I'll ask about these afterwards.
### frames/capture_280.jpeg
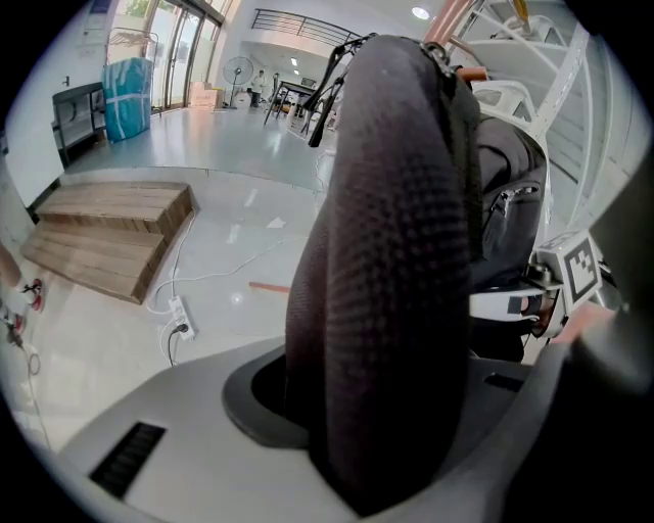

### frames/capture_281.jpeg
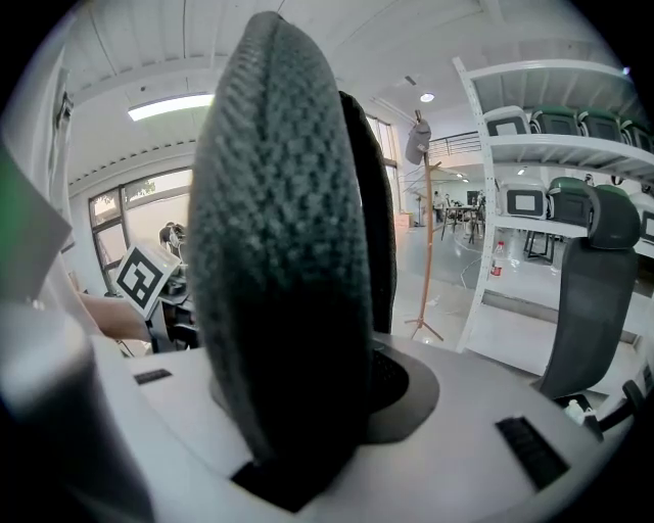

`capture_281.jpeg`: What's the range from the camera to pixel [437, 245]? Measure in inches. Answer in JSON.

{"value_in": 103.4}

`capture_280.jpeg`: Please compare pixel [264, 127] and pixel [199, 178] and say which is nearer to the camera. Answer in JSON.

{"value": "pixel [199, 178]"}

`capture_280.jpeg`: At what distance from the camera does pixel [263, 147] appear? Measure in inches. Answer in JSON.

{"value_in": 43.9}

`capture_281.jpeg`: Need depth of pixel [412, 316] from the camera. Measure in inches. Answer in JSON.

{"value_in": 54.4}

